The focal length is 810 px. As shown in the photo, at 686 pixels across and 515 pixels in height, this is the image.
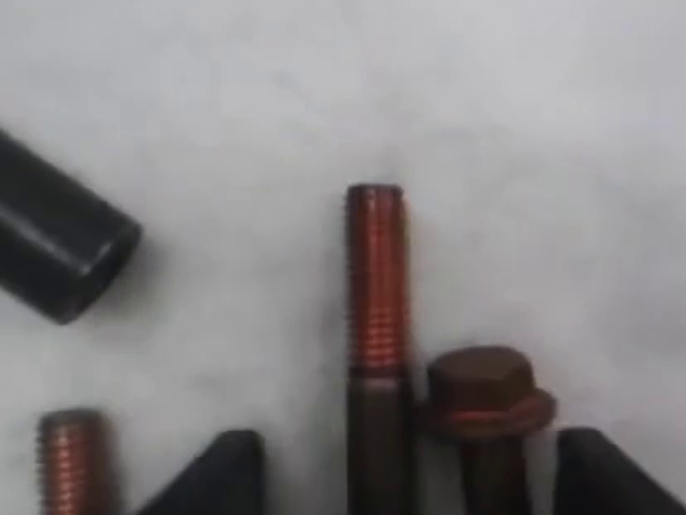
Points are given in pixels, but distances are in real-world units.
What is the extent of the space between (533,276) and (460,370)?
23 mm

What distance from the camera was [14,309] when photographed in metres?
0.124

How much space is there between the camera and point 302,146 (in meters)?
0.123

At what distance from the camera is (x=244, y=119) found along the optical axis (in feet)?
0.401

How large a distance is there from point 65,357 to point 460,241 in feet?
0.202

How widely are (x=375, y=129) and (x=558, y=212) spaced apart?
1.23 inches

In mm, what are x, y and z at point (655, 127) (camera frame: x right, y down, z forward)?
(49, -20, 123)

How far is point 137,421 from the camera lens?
12.5cm

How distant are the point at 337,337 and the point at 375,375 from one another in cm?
1.5

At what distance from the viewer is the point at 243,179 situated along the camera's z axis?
123 mm

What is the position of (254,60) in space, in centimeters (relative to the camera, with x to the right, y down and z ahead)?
(-1.3, -2.9, 12.2)

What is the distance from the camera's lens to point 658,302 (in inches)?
4.92

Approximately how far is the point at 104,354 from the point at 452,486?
0.183 feet

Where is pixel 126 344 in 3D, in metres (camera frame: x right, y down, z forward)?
(-0.032, 0.013, 0.124)

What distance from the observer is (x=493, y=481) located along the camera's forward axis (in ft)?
0.369

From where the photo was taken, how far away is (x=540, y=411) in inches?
4.30

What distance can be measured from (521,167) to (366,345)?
38 millimetres

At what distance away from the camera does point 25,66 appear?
12.1 centimetres
